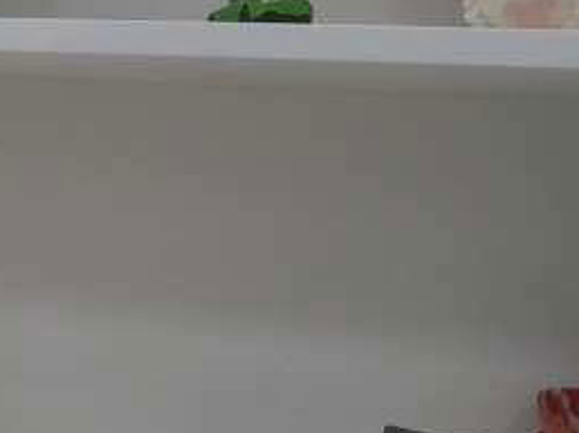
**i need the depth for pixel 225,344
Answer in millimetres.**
Pixel 225,344 sits about 714 mm away.

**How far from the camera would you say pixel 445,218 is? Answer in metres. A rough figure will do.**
It's 0.69 m away.

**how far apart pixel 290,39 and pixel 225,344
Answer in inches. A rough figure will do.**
Looks like 13 in.

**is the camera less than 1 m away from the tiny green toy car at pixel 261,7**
yes

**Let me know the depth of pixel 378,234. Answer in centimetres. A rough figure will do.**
It's roughly 70 cm from the lens.

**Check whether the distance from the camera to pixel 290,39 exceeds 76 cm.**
no

